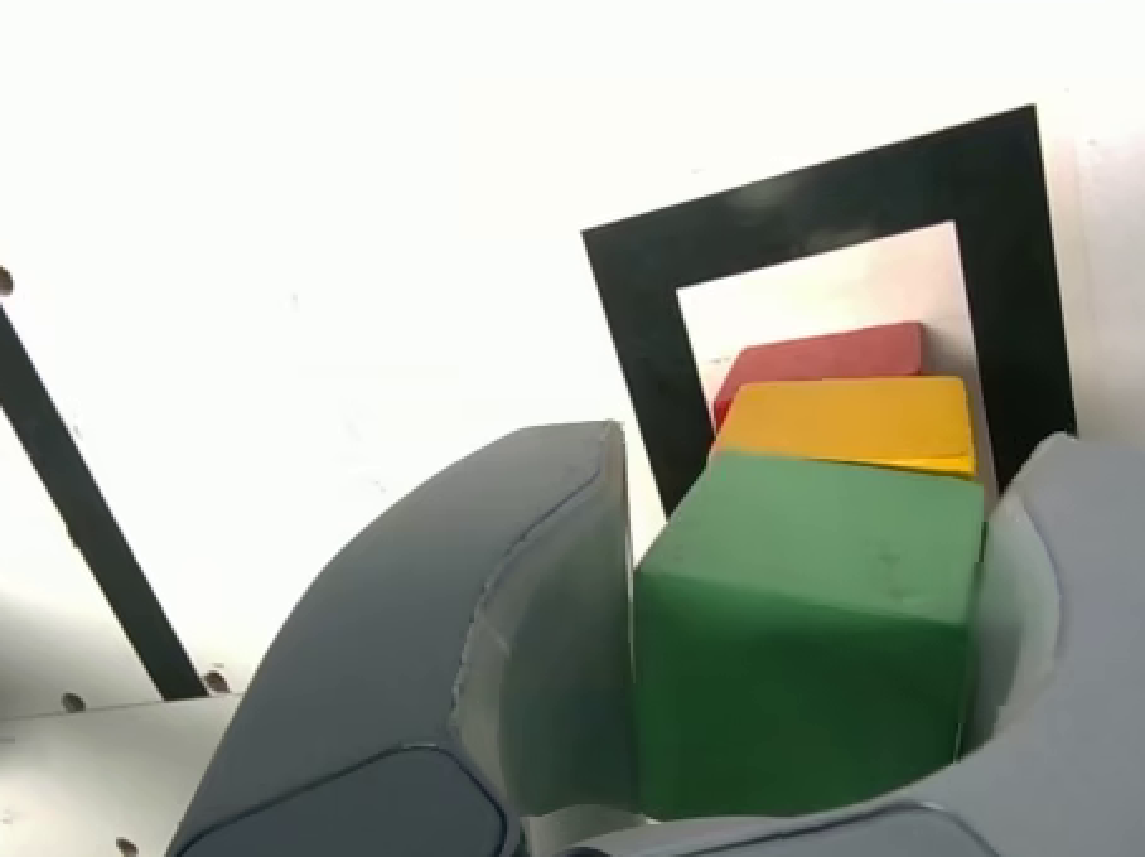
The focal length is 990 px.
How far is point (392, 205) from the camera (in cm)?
23.5
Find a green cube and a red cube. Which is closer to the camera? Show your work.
Green cube: pixel (810, 633), depth ≈ 10.9 cm
Red cube: pixel (820, 361), depth ≈ 21.1 cm
Compare the depths: 10.9 < 21.1
Closer to the camera: green cube
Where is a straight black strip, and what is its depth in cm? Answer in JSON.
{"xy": [51, 460], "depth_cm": 29.7}
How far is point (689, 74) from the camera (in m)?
0.206
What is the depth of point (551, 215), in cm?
22.6
